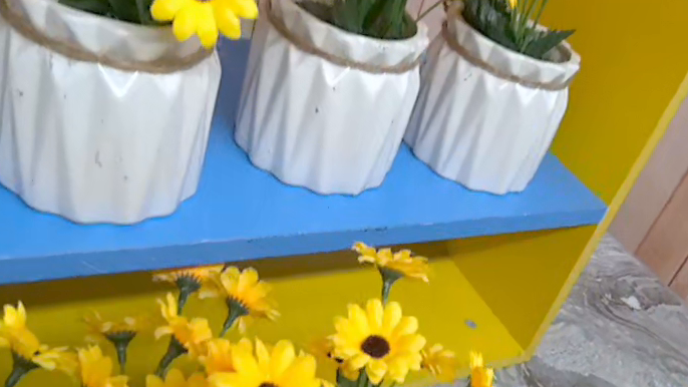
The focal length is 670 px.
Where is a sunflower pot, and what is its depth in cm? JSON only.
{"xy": [327, 104], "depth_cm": 31.8}
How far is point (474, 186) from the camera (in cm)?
40.1
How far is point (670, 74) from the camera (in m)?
0.406
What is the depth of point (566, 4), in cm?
45.9
